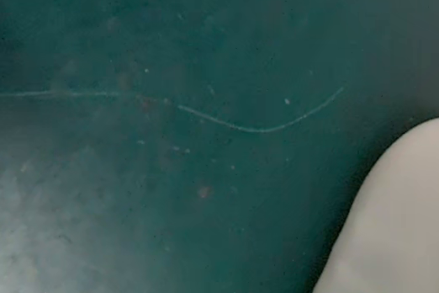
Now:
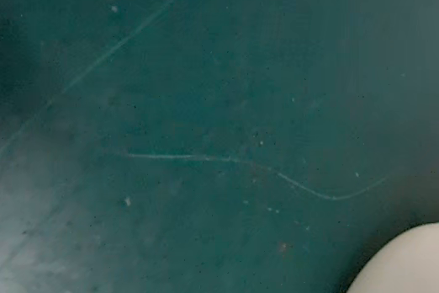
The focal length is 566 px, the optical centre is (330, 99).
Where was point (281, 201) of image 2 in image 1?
[189, 138]
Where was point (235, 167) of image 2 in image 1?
[115, 103]
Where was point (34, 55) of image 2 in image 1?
out of view
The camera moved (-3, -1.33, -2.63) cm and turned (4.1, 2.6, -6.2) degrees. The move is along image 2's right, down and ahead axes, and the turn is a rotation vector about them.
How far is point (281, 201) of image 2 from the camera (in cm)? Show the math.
Same point in image 1: (189, 138)
Lens distortion: small, but non-square pixels can throw off triangulation
Depth ≈ 17.2 cm
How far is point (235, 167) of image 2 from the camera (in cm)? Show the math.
Same point in image 1: (115, 103)
Lens distortion: small
Corrected for the turn = (115, 103) rotated by (-4.1, -2.6, 6.2) degrees = (83, 119)
Parallax in x = 83 − 235 = -152 px
Pixels from centre = 83 − 330 = -247 px
Depth = (focal length × move right − pixels from centre × move ahead) ÷ parallax = (566 × (-3) − (-247) × (-2.63)) ÷ (-152) = (-1698 − 649.61) ÷ (-152) = -2347.61 ÷ (-152) = 15.4 cm
